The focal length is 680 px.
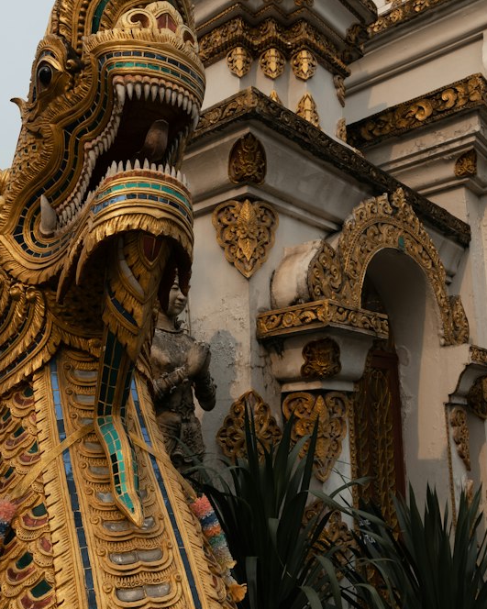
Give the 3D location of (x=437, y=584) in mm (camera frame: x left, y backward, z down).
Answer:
(-745, -2737, 1051)

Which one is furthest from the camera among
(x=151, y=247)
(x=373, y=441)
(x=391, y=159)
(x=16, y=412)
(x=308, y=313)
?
(x=391, y=159)

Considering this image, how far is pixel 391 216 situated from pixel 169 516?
3035 mm

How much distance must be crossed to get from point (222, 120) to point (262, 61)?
177 centimetres

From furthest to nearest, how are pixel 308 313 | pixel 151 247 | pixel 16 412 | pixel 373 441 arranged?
pixel 373 441 → pixel 308 313 → pixel 16 412 → pixel 151 247

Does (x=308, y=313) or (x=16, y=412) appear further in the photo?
(x=308, y=313)

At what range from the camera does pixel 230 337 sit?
3843 mm

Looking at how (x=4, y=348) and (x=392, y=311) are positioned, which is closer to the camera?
(x=4, y=348)

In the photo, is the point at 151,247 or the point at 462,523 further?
the point at 462,523

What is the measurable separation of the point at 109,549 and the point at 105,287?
0.59 metres

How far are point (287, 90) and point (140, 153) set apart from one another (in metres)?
3.81

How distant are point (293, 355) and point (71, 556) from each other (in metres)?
2.29

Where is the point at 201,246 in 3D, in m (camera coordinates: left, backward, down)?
(0.25, -4.05, -0.36)

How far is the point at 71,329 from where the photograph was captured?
182 centimetres

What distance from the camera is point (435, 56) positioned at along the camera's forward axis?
669 centimetres

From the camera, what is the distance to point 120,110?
155cm

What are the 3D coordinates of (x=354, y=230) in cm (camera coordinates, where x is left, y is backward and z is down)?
(-66, -400, -45)

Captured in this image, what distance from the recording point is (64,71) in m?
1.68

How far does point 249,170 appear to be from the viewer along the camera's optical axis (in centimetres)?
375

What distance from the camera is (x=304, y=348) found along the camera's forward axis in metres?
3.68

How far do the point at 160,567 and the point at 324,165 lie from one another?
3063 millimetres

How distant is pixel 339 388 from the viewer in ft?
12.3

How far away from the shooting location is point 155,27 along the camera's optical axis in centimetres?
154
